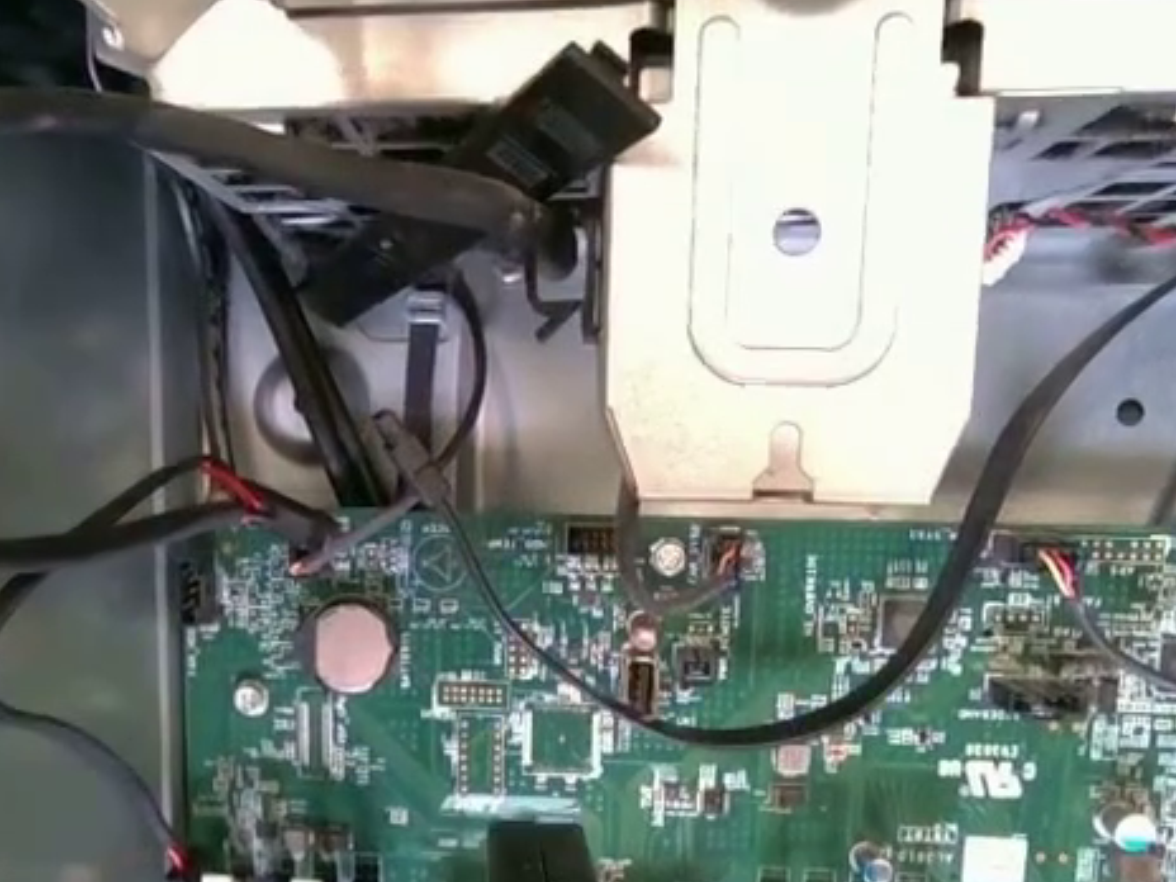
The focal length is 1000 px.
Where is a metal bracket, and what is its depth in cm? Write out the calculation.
Pixel: (797, 226)
Opposite edges: (608, 225), (983, 241)
Size in the image = √((983 − 608)² + (241 − 225)²) = 375 px
True size ≈ 4.9 cm
Depth = focal length × true size / size in the image = 1000 × 4.9 / 375 = 13.1 cm
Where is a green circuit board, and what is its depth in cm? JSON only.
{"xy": [1037, 797], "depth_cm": 22.0}
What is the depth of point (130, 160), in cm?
21.2
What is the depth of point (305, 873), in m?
0.240
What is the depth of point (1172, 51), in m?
0.125
